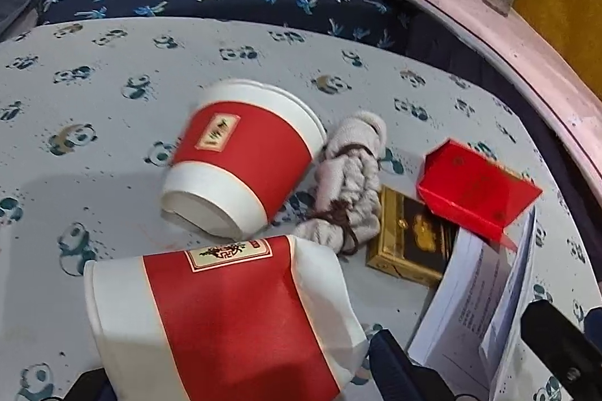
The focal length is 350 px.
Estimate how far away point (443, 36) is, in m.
0.58
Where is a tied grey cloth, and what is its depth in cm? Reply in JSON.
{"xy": [344, 222], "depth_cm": 17.2}
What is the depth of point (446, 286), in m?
0.19
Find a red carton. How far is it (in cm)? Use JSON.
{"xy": [467, 188], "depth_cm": 21.7}
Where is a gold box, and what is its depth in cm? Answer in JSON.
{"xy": [413, 244], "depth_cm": 19.0}
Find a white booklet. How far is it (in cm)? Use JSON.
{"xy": [454, 326], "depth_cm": 17.9}
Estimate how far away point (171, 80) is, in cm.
25.6
